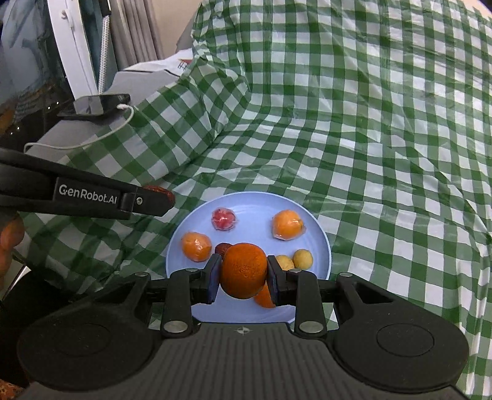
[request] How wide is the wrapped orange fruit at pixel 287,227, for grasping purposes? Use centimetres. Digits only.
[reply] 4.1
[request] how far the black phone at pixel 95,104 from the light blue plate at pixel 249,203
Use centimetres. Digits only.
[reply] 31.9
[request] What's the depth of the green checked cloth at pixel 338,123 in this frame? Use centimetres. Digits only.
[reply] 47.4
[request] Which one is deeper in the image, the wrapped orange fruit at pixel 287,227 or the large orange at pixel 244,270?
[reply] wrapped orange fruit
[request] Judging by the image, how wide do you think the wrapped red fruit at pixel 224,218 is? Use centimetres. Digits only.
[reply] 3.3
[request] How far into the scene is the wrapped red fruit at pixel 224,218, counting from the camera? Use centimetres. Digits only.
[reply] 30.5
